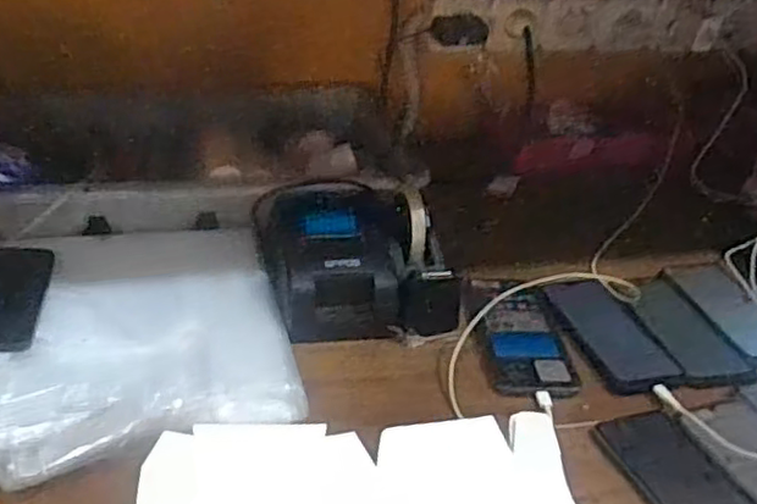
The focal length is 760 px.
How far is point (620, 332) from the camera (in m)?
0.763
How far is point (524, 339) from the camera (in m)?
0.760
